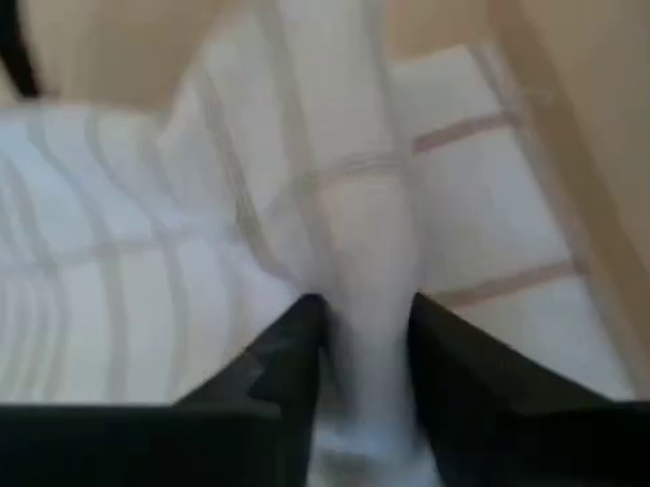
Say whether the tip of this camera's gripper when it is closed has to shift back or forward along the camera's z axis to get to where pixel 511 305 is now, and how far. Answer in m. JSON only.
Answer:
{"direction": "forward", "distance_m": 0.044}

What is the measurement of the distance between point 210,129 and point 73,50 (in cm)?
13.7

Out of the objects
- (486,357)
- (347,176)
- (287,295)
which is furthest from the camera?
(287,295)

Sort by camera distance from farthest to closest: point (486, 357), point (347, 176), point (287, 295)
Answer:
point (287, 295), point (347, 176), point (486, 357)

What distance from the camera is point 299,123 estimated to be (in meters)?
0.129

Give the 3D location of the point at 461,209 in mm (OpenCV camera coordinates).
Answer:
(52, -13, 168)

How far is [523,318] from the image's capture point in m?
0.151

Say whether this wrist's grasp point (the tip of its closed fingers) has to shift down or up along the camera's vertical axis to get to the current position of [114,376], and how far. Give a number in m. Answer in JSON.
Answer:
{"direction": "down", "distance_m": 0.033}

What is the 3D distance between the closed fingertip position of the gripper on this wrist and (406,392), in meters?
0.020

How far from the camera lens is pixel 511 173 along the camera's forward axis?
6.61 inches

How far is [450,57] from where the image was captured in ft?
0.621

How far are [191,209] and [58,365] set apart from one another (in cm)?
8.3

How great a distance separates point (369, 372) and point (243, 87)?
0.331 feet

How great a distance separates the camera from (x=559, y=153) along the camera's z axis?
0.546ft

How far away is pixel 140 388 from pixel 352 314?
11.0 centimetres

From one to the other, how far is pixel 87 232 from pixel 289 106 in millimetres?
111

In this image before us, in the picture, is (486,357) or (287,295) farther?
(287,295)

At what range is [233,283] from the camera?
0.562 feet

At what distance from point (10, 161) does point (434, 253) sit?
17.4cm

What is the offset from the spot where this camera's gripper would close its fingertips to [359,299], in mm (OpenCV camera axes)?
(-2, -6, -6)

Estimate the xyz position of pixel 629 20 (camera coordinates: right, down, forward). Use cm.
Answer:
(12.3, -9.0, 17.7)

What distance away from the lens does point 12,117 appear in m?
0.172

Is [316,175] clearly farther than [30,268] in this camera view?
No

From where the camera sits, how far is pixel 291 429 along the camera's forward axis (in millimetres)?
61

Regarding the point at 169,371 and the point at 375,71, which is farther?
the point at 169,371

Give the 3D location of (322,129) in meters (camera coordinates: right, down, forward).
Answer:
(-0.001, -0.033, 0.127)

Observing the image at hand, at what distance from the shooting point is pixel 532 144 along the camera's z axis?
17.0cm
